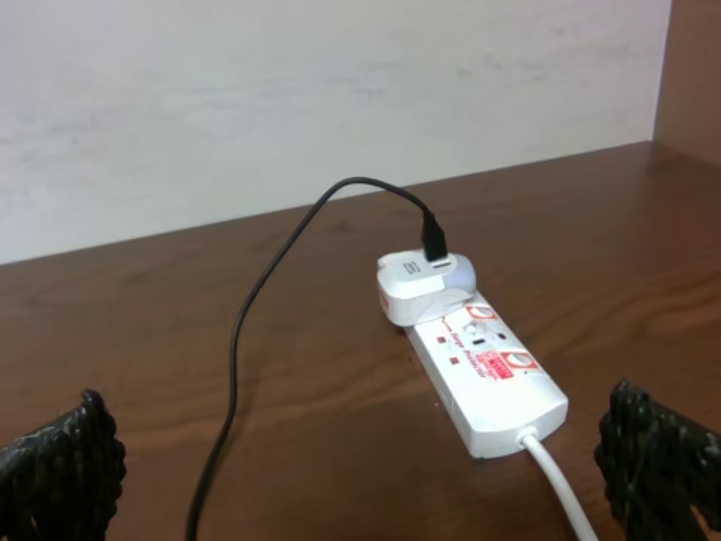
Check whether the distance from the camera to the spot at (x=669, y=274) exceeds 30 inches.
Nope.
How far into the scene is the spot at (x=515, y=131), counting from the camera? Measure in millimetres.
638 millimetres.
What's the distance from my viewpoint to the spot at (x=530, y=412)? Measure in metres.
0.275 metres.
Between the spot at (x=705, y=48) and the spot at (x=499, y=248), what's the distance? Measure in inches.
14.3 inches.
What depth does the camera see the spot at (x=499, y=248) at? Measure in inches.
19.0 inches.
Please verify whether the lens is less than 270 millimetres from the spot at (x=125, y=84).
Nope.
